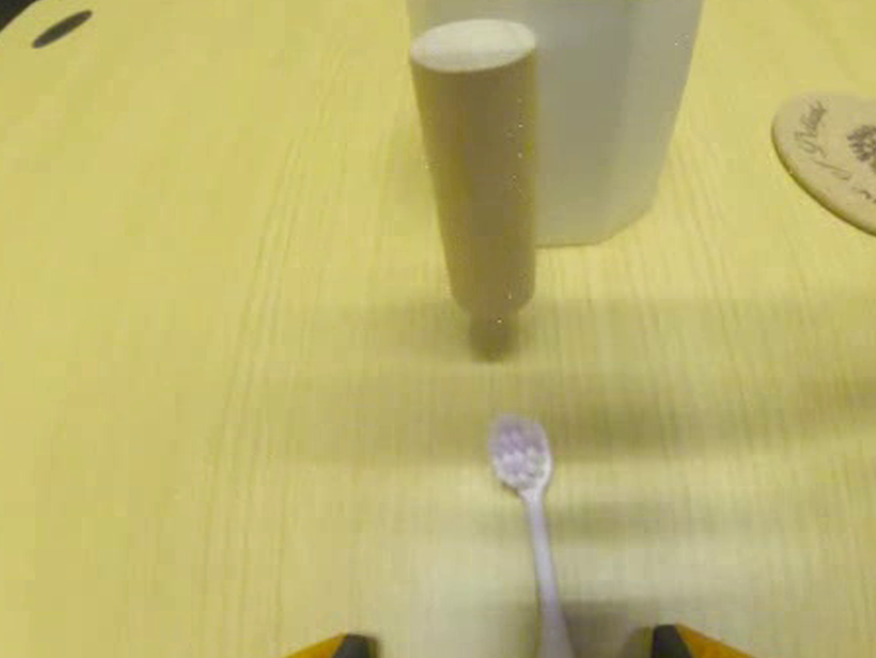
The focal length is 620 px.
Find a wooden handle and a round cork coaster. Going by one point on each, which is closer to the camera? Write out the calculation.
Wooden handle: at (475, 161), depth ≈ 11.0 cm
Round cork coaster: at (875, 170), depth ≈ 20.8 cm
Compare the depths: 11.0 < 20.8
Closer to the camera: wooden handle
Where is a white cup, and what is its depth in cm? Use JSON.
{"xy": [572, 55], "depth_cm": 12.6}
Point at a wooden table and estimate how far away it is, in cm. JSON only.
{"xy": [75, 455], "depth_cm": 17.5}
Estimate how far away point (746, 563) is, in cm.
15.6
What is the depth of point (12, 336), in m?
0.20
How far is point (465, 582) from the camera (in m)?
0.16
